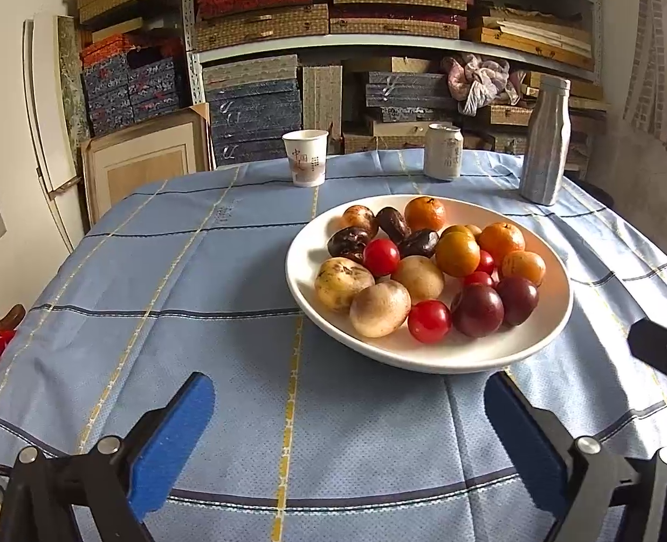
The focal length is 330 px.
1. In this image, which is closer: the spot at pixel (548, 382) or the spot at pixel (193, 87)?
spot at pixel (548, 382)
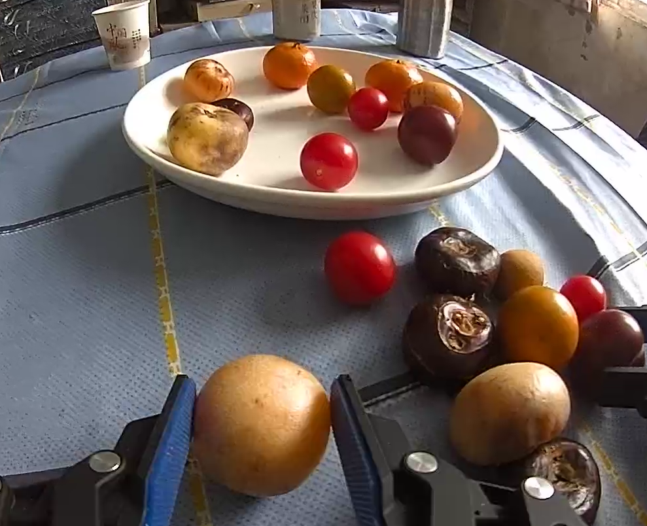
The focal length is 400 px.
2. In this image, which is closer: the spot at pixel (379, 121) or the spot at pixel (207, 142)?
spot at pixel (207, 142)
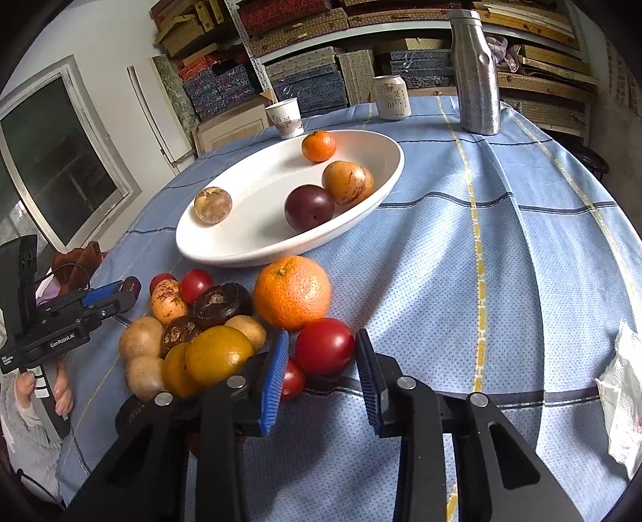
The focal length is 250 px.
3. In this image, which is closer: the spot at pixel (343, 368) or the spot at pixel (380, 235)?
spot at pixel (343, 368)
